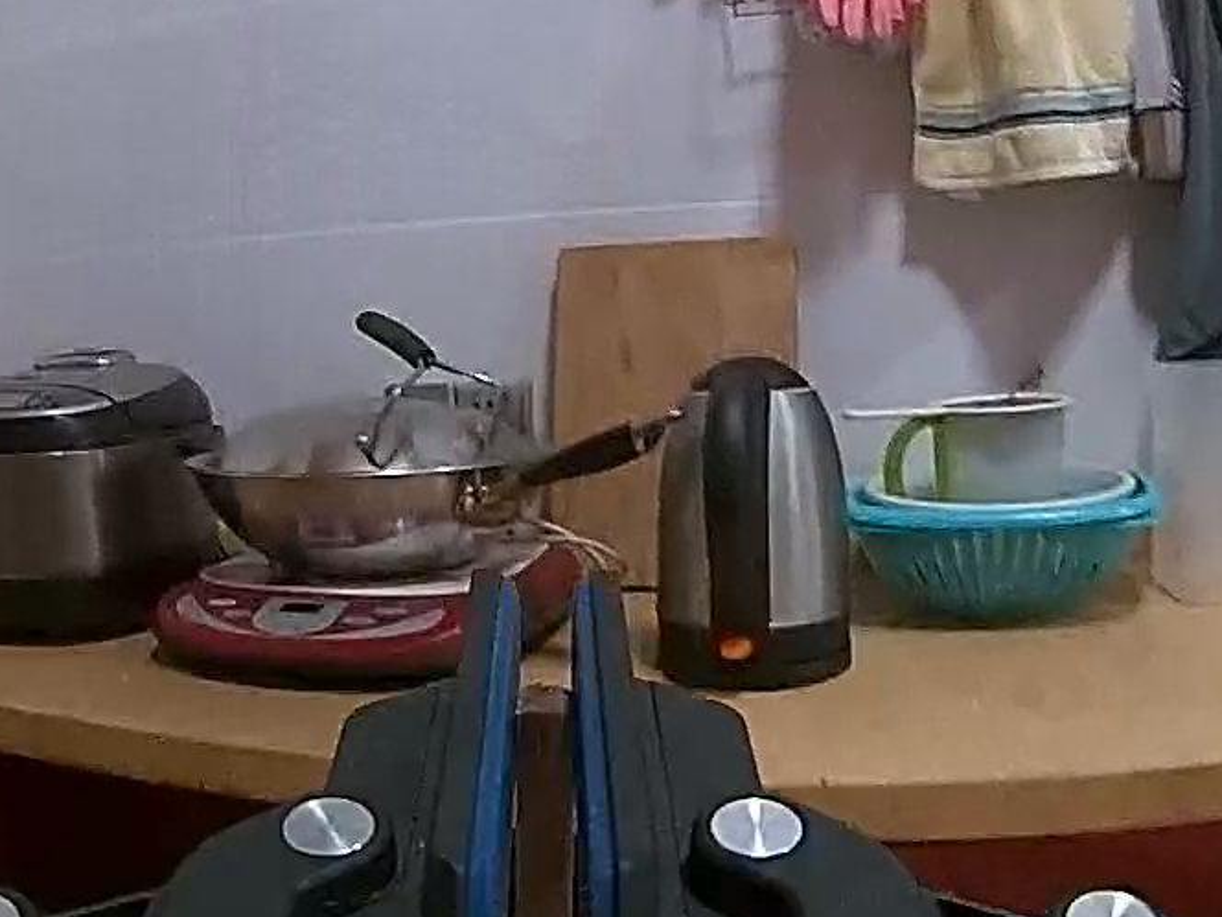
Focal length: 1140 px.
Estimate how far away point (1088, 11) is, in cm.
100.4
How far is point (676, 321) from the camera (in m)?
1.155
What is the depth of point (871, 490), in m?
0.957
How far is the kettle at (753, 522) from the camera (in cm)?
82.7
